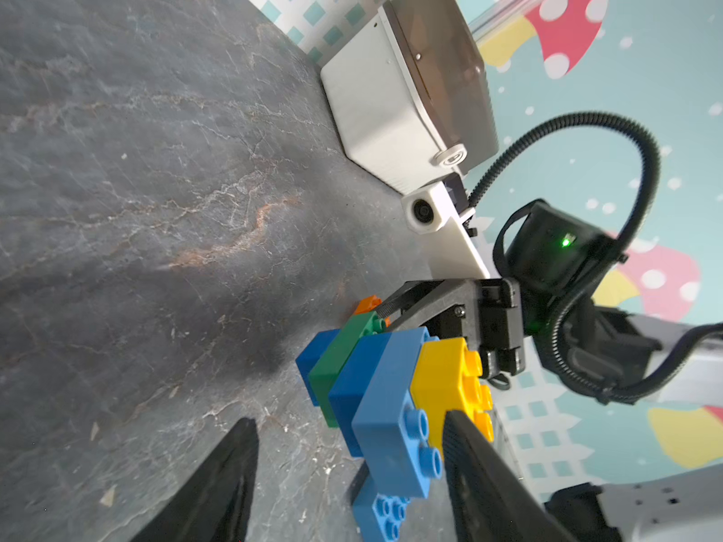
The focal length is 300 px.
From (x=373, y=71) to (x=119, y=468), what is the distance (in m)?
0.486

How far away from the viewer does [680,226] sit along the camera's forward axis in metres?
0.558

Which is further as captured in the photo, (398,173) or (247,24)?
(398,173)

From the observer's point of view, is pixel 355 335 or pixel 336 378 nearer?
pixel 336 378

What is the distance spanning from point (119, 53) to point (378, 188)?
0.426 m

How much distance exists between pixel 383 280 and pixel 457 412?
341 mm

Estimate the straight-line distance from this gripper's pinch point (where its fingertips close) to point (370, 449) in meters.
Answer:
0.019

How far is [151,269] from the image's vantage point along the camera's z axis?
158 mm

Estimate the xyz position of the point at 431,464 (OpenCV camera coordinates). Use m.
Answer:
(0.023, 0.061, 0.105)

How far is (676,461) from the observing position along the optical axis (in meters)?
0.592

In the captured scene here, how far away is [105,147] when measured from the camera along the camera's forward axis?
0.518ft

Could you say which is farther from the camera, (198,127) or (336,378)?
(198,127)

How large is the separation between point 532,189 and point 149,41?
0.671 m

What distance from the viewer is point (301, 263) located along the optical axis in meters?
0.278

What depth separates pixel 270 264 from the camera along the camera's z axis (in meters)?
0.240

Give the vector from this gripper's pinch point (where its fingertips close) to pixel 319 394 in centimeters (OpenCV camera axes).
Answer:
(-1.6, 1.0, 5.7)

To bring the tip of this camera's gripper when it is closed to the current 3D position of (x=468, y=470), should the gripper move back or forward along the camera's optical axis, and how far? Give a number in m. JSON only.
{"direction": "back", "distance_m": 0.023}

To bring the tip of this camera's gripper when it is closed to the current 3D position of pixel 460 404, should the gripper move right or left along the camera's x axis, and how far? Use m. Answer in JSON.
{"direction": "right", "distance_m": 0.040}

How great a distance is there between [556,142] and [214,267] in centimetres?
69.0

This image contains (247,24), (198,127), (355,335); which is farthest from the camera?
(247,24)

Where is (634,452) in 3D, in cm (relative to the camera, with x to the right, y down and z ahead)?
(52.0, 32.5, 61.7)

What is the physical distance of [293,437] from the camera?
0.660 feet

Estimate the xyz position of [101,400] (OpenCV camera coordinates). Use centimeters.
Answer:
(-10.9, 5.1, 12.2)

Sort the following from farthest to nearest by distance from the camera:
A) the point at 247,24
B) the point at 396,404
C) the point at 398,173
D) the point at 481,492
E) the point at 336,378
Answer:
the point at 398,173
the point at 247,24
the point at 336,378
the point at 396,404
the point at 481,492

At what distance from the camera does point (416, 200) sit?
0.222 m

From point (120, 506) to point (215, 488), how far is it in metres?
0.088

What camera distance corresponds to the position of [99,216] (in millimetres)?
144
